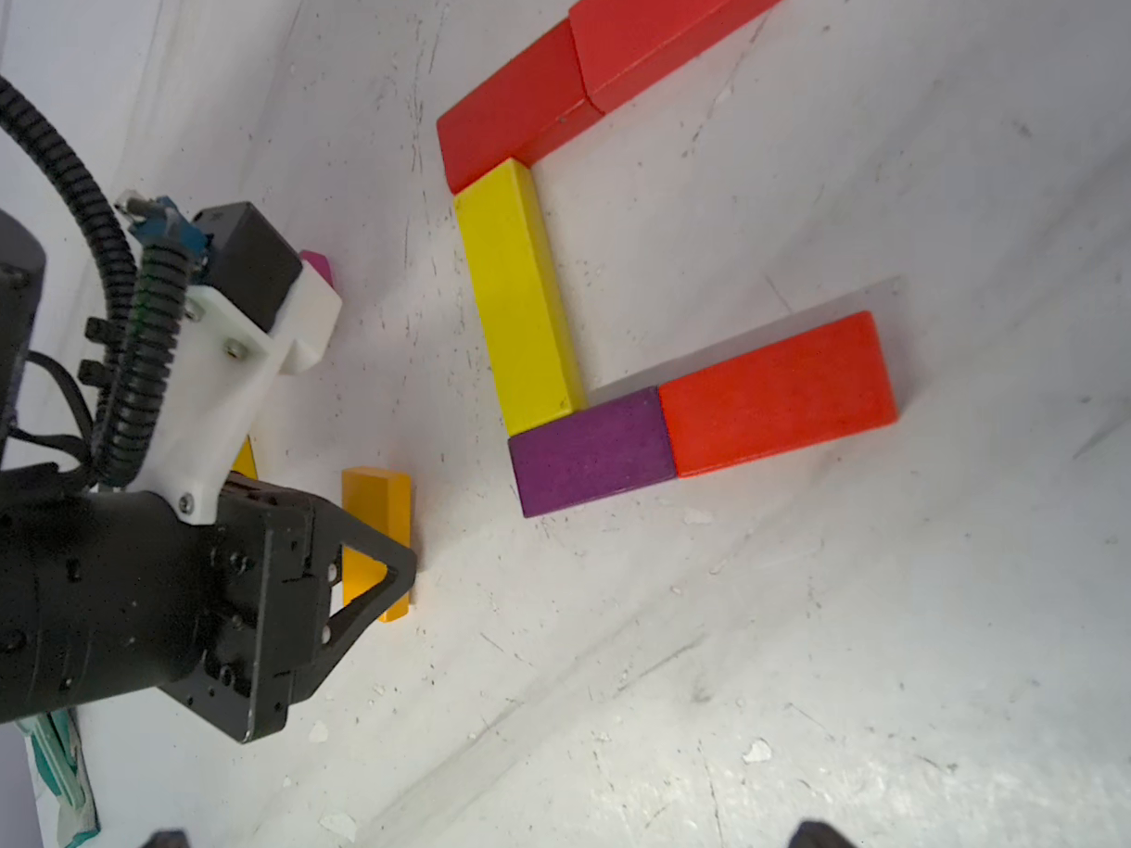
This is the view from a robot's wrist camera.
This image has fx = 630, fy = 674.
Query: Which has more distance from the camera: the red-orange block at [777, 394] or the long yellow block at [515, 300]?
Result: long yellow block
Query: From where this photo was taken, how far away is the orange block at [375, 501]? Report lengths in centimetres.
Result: 28.0
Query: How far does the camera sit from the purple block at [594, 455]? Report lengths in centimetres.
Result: 21.6
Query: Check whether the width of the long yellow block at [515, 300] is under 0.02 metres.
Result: nope
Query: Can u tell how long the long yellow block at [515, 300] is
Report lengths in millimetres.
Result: 91
